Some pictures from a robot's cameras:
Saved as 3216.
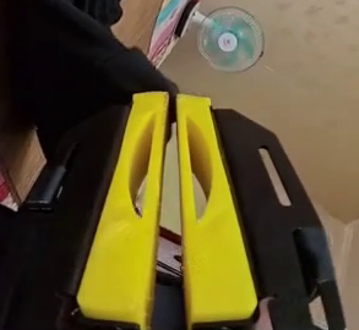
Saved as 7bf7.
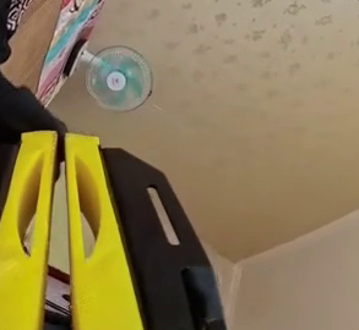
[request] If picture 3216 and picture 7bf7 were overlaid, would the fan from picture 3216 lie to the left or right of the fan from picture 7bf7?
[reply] right
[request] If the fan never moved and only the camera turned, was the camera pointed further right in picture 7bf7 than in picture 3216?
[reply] yes
